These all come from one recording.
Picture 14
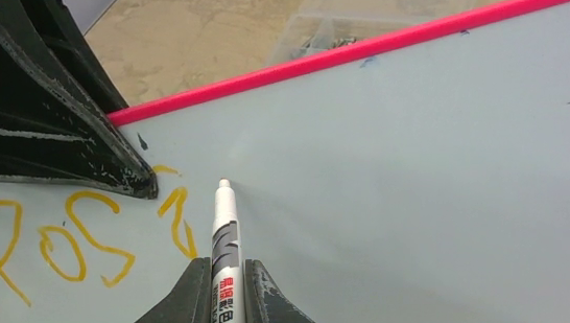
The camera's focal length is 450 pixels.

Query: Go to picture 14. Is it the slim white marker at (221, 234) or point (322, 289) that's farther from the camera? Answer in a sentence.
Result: Depth comparison of the slim white marker at (221, 234) and point (322, 289): the farther is point (322, 289).
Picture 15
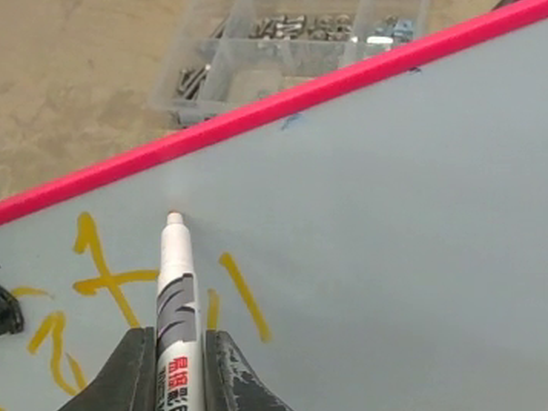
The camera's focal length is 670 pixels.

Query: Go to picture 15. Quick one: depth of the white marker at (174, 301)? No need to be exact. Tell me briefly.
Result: The depth of the white marker at (174, 301) is 140 mm.
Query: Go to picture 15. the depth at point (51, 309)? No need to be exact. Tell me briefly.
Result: The camera is separated from point (51, 309) by 192 mm.
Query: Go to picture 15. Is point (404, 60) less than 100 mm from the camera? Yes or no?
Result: No
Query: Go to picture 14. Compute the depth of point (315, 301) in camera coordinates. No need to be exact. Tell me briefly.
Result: The depth of point (315, 301) is 208 mm.
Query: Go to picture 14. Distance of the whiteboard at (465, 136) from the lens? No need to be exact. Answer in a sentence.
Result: The distance from the camera to the whiteboard at (465, 136) is 173 mm.
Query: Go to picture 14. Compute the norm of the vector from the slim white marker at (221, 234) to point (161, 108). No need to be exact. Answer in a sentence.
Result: The vector from the slim white marker at (221, 234) to point (161, 108) has a length of 61 mm.
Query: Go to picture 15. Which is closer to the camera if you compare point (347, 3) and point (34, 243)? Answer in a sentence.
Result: Comparing how far point (347, 3) and point (34, 243) are from the camera, the nearer is point (34, 243).
